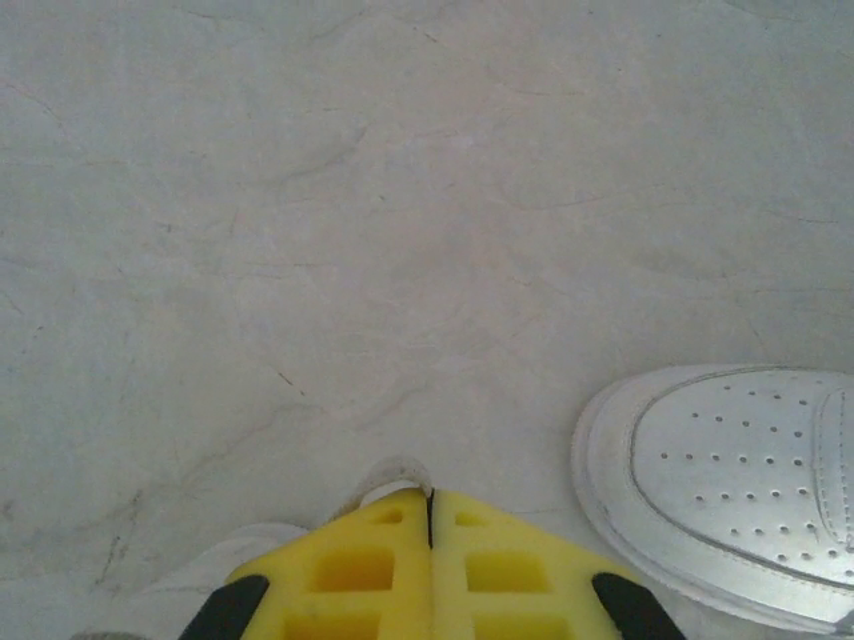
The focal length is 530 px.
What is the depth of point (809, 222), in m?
0.254
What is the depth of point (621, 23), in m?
0.289
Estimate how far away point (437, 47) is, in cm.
29.2
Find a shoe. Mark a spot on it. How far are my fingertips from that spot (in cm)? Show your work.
Where the fingertips would meet: at (429, 519), depth ≈ 9.3 cm
Shoe: at (713, 472), depth ≈ 17.8 cm
Ahead = object depth − fingertip depth = 17.8 − 9.3 = 8.5 cm
Right of the fingertips ≈ 9.8 cm
Down from the fingertips ≈ 1.6 cm
Straight-line distance = √(ahead² + right² + down²) = √(8.5² + 9.8² + 1.6²) = 13.1 cm
